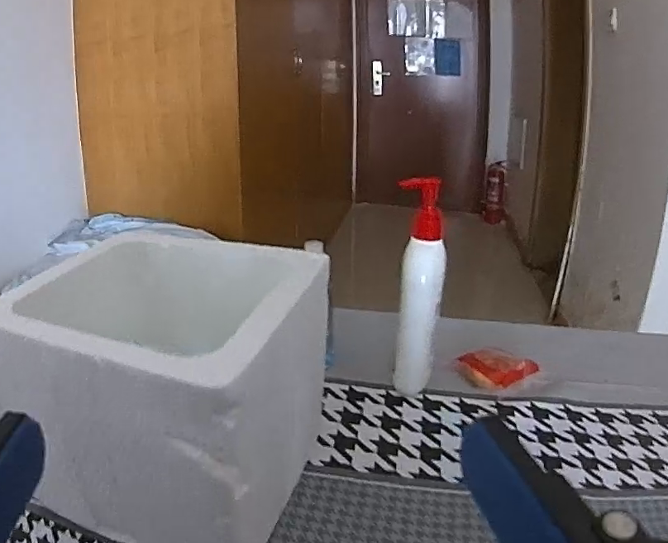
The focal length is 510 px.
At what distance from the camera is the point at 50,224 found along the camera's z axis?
1.438 metres

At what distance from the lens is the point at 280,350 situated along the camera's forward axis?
266 mm

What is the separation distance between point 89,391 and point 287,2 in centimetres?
194.1

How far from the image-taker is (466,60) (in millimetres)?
3496

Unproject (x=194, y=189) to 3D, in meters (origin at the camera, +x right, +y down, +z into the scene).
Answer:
(-0.435, -0.261, 1.542)

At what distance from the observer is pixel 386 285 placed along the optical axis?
258.8cm

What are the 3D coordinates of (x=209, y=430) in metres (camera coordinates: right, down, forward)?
(-0.056, 0.074, 0.221)

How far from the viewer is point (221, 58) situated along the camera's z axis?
1371 mm

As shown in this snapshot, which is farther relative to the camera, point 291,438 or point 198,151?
point 198,151

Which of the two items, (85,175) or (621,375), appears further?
(85,175)

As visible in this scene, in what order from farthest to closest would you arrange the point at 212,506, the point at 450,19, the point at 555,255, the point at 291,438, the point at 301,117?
the point at 450,19, the point at 555,255, the point at 301,117, the point at 291,438, the point at 212,506

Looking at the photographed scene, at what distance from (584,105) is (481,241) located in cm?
150.1

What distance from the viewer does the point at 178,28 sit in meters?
1.350

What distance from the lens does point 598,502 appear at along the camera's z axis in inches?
13.05

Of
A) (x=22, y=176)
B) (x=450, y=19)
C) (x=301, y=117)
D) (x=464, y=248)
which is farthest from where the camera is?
(x=450, y=19)

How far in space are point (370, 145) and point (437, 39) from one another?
0.990 metres

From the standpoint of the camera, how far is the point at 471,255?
119.68 inches

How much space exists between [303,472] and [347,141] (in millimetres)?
3415

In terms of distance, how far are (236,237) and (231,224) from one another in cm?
4.2

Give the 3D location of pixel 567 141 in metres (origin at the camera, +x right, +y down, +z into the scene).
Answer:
(1.312, -0.698, 2.532)

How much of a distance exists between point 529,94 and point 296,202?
1783 mm

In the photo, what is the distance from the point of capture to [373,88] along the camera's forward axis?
3702 millimetres

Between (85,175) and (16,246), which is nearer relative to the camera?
(16,246)
